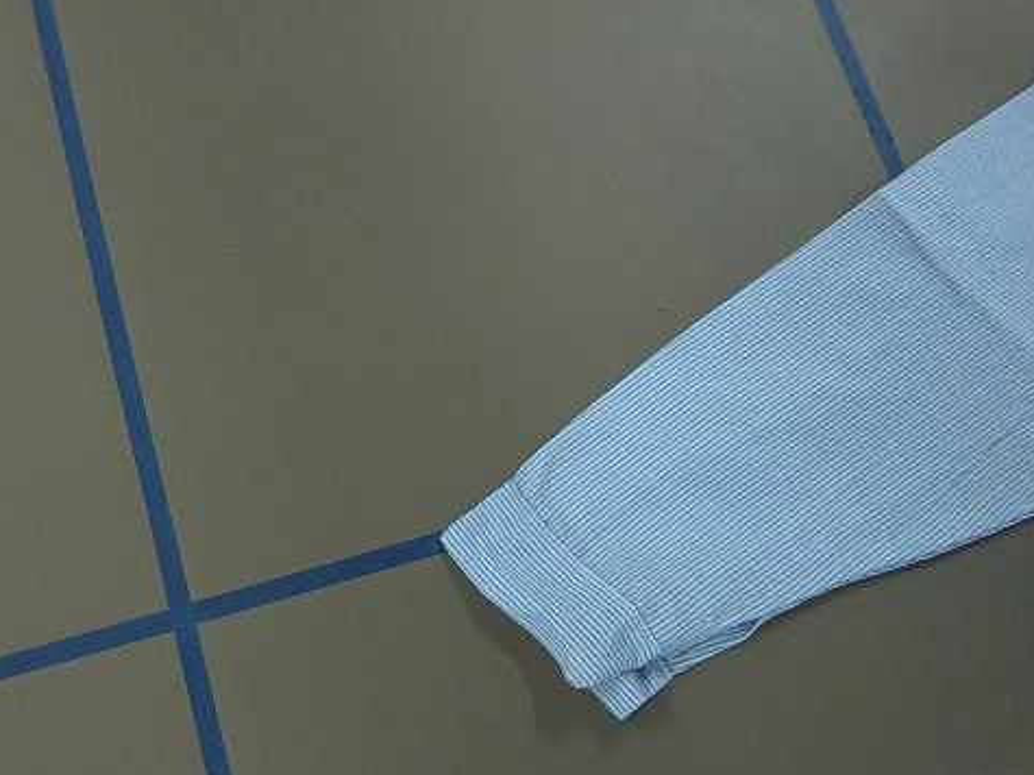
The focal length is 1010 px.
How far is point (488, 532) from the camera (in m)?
0.47
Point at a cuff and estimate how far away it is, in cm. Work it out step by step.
Pixel: (503, 547)
Edges: (473, 511), (649, 695)
Size in the image = sqrt((649 - 473)**2 + (695 - 511)**2) = 255 px
Physical size ~ 11.3 cm
Depth = focal length * physical size / size in the image = 1010 * 11.3 / 255 = 44.8 cm
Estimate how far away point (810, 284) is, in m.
0.50
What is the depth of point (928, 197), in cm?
51.7
